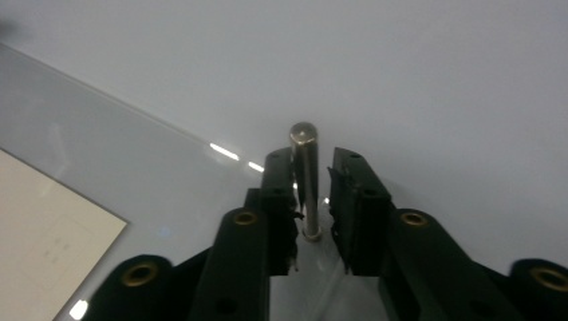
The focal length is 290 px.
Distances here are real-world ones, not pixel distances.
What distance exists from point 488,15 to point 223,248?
21.2cm

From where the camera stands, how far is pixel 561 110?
0.449 feet

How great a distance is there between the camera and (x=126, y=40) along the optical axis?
21.7 centimetres

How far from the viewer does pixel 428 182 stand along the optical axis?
127 millimetres

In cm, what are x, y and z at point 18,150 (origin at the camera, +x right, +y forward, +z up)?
(-15.7, 17.1, 0.6)

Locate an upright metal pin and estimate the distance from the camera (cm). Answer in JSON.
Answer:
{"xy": [304, 142], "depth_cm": 7.5}

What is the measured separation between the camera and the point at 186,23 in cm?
21.9

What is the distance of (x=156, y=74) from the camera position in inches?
7.52

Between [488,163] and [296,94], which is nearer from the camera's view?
[488,163]

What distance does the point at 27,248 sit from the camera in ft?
0.444

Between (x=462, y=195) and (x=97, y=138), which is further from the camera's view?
(x=97, y=138)

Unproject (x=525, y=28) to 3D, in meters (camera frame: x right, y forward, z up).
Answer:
(0.141, 0.168, 0.077)

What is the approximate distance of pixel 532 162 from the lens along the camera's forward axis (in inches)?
4.92

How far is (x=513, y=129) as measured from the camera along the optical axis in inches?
5.31

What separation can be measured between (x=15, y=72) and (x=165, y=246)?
0.655 ft

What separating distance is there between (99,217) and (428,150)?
0.159 meters

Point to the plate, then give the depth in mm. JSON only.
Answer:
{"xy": [101, 141], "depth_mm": 166}

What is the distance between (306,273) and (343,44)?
13.8 centimetres
